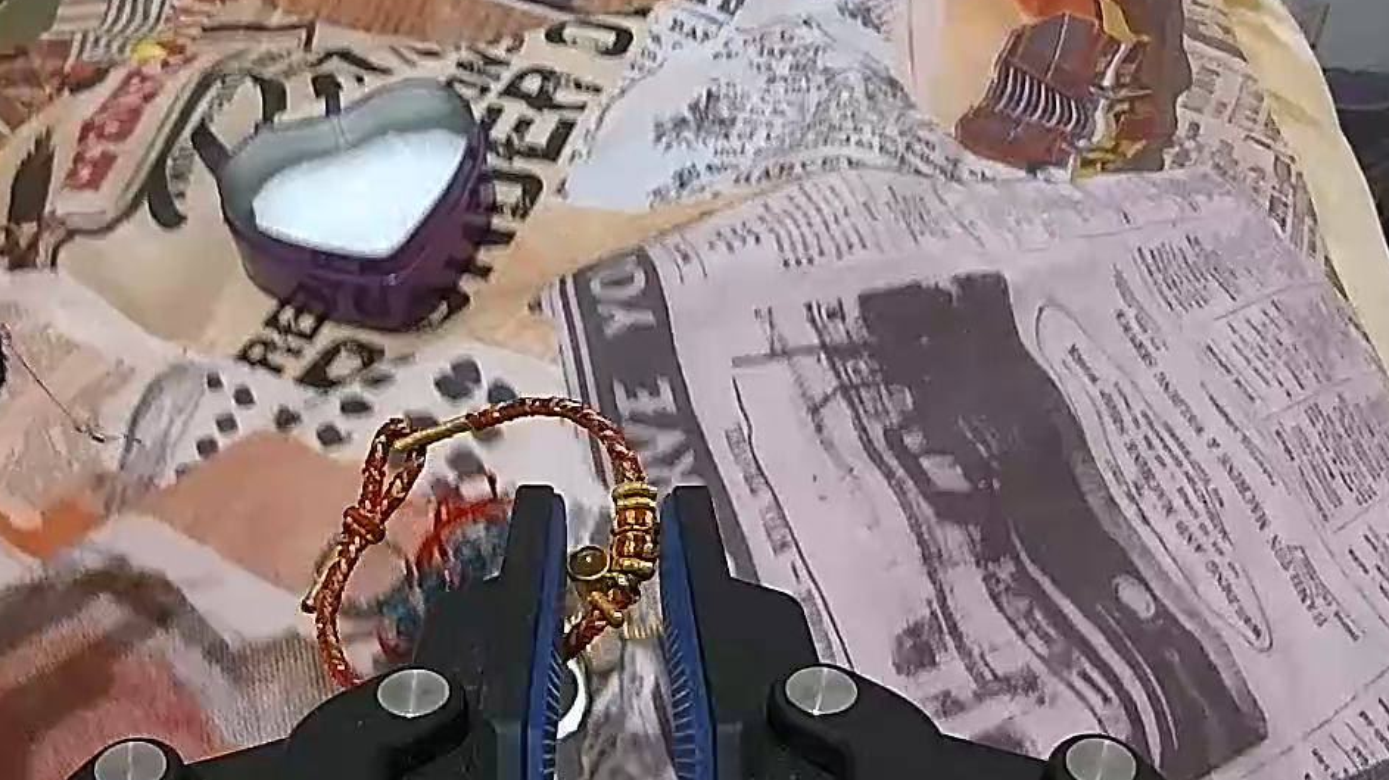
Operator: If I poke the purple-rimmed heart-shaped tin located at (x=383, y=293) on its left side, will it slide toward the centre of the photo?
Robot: yes
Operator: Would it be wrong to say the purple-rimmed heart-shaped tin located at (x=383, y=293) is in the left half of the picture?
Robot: no
